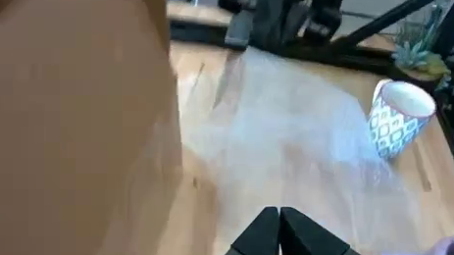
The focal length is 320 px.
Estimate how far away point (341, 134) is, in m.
0.565
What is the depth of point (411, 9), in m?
0.652
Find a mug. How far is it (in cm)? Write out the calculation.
Position in the image: (397, 126)
Edges: (373, 101), (417, 134)
Size in pixels = sqrt((417 - 373)**2 + (134 - 101)**2) = 55 px
Physical size ~ 9.1 cm
Distance = focal length * physical size / size in pixels = 320 * 9.1 / 55 = 52.9 cm
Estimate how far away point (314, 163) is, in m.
0.514
